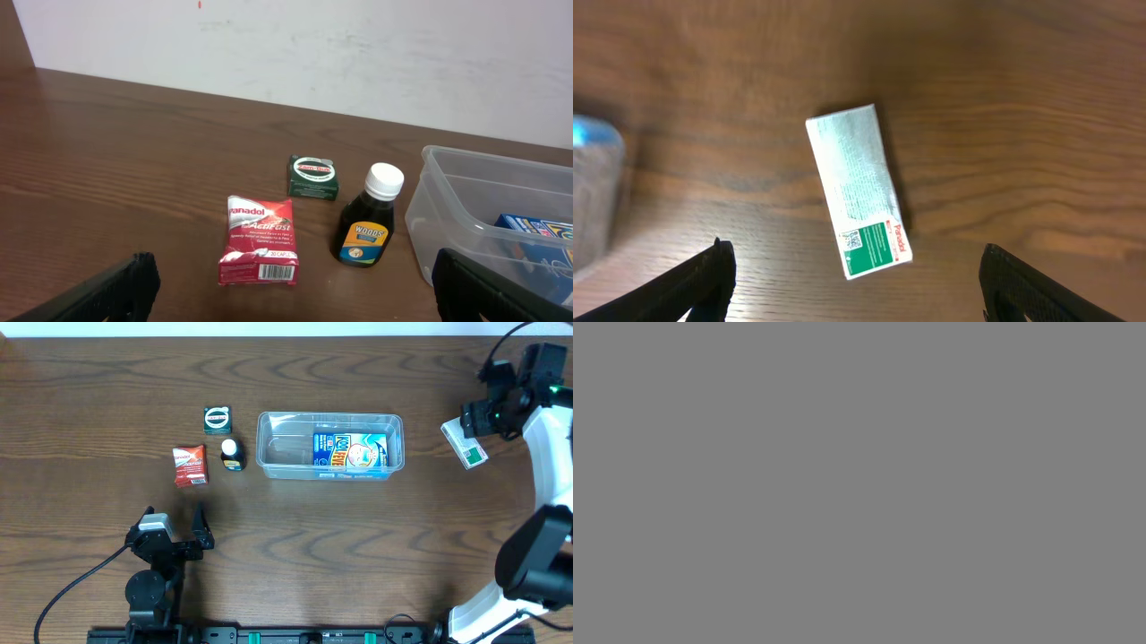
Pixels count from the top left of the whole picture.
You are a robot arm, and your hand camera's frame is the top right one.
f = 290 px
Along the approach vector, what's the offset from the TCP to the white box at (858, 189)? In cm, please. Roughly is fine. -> The gripper's remaining advance to be level with the white box at (858, 189) is 11 cm.
